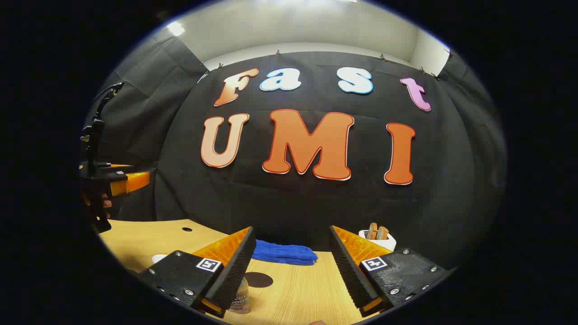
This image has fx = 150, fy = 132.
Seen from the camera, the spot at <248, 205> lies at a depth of 49.5cm.
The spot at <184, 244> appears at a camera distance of 31.5cm.
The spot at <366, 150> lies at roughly 42.7cm from the camera.
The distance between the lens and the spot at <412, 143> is 38.0cm.
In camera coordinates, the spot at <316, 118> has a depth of 49.4cm.
